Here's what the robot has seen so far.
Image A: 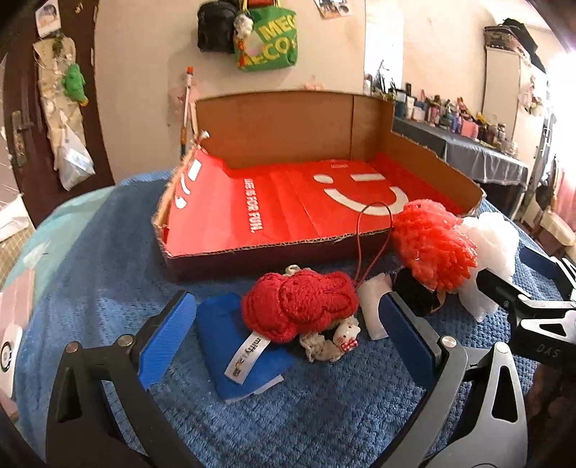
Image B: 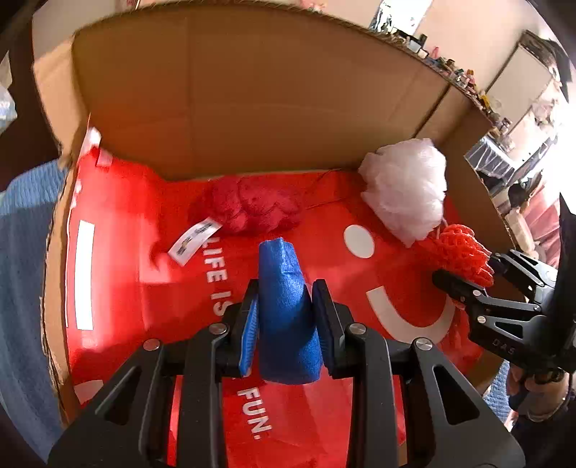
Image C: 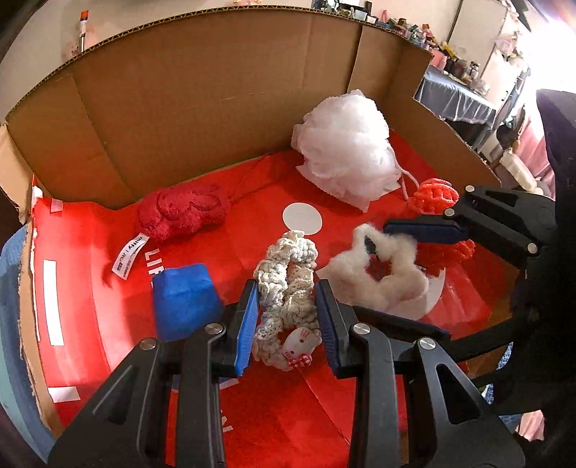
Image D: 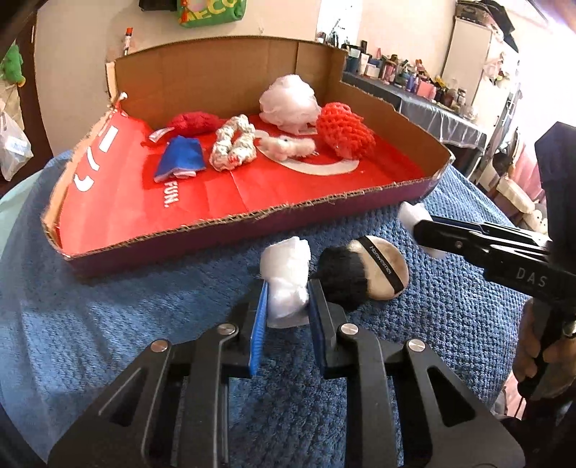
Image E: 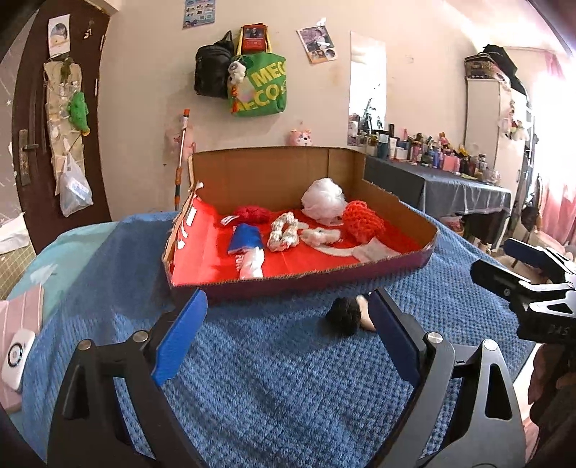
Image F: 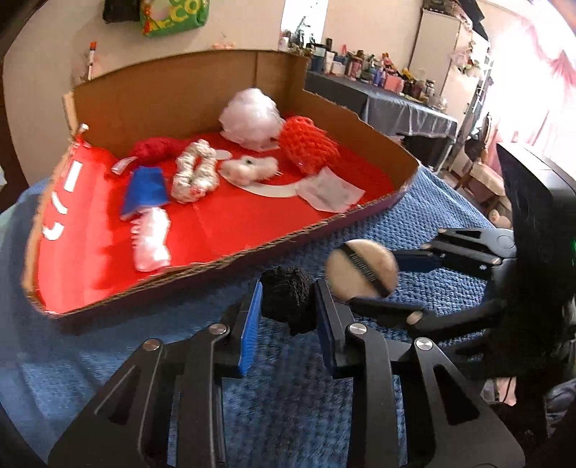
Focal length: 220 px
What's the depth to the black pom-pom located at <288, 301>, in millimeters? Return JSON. {"estimate_mm": 114}
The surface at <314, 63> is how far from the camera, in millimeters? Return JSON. {"estimate_mm": 1027}
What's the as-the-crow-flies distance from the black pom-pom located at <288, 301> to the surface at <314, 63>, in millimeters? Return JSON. {"estimate_mm": 1368}
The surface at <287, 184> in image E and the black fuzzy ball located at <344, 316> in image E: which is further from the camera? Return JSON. {"estimate": "surface at <287, 184> in image E"}
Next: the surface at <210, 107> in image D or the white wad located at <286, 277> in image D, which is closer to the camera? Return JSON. {"estimate": "white wad located at <286, 277> in image D"}
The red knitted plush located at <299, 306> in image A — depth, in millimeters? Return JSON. {"estimate_mm": 122}
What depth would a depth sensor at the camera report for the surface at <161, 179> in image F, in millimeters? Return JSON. {"estimate_mm": 214}
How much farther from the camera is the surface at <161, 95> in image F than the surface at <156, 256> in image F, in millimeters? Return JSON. {"estimate_mm": 86}
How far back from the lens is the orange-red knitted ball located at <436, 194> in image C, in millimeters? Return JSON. {"estimate_mm": 130}
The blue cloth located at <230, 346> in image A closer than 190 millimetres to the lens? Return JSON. {"estimate": true}
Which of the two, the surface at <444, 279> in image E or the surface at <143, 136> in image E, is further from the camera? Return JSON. {"estimate": "surface at <143, 136> in image E"}
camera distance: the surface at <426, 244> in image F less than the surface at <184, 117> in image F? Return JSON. {"estimate": true}
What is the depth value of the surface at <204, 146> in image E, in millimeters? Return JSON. {"estimate_mm": 1228}
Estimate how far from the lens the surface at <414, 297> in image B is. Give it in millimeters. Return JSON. {"estimate_mm": 168}
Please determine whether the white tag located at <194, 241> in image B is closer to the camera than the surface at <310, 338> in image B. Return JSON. {"estimate": false}
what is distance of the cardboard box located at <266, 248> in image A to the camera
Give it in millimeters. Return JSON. {"estimate_mm": 163}
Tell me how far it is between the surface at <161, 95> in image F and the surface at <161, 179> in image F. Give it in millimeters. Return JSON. {"estimate_mm": 136}
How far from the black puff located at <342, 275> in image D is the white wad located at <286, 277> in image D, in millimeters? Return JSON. {"estimate_mm": 33}
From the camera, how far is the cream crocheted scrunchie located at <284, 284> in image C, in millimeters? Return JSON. {"estimate_mm": 116}
